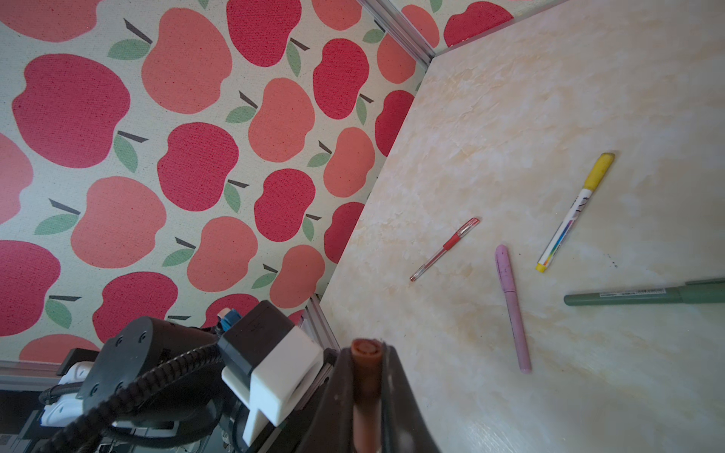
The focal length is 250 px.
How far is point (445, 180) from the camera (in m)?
0.48
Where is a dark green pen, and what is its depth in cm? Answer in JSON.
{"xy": [643, 295], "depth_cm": 22.1}
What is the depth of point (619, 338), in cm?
22.9
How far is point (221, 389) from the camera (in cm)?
19.7
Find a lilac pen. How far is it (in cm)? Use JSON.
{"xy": [512, 306], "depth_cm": 30.1}
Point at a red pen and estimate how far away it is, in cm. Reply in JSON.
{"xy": [445, 249], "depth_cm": 41.7}
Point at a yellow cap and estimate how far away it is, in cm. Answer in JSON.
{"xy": [599, 172], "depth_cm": 28.0}
